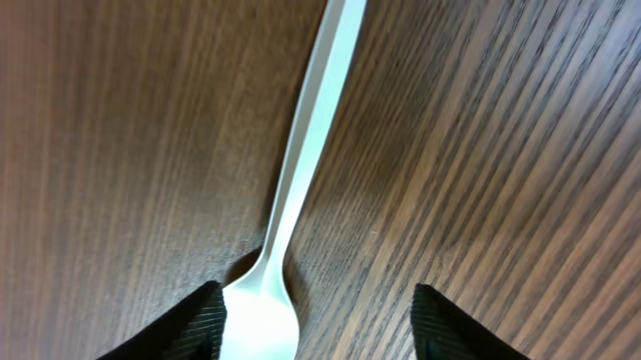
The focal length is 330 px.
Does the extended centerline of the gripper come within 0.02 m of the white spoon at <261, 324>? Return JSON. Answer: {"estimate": false}
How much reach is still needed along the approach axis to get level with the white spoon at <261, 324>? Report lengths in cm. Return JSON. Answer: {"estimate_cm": 1.8}
